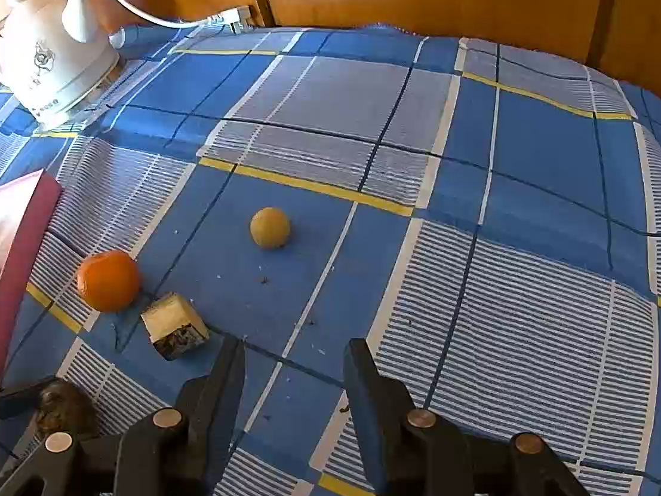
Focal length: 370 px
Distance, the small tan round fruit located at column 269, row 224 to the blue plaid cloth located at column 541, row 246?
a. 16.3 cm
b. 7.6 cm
a
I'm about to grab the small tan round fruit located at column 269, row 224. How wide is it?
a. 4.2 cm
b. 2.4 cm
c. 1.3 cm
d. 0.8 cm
b
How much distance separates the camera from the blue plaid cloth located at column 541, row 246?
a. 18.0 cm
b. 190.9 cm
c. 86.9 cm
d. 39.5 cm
a
